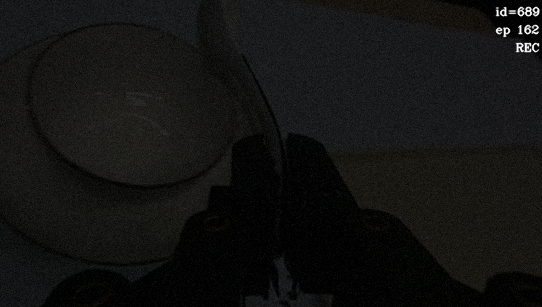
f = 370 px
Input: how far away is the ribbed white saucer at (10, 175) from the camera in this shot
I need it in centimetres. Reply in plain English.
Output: Roughly 20.4 cm.
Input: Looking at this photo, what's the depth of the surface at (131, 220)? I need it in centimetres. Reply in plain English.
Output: The camera is 21.8 cm from the surface at (131, 220).
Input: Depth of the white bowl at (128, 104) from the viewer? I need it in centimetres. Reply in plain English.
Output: I'd estimate 25.0 cm.
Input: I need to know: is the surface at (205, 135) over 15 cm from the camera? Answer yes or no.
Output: yes
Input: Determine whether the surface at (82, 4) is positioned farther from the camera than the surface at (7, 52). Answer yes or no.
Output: yes
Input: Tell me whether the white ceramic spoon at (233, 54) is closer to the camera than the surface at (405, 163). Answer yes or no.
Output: yes
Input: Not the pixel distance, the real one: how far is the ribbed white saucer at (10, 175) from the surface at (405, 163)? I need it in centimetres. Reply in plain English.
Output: It comes to 33.2 cm.
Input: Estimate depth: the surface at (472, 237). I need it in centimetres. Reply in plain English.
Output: 35.8 cm.
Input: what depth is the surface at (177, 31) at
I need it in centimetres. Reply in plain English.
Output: Maybe 34.0 cm.
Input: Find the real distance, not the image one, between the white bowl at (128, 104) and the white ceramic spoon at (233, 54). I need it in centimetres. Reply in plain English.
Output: Just about 16.5 cm.
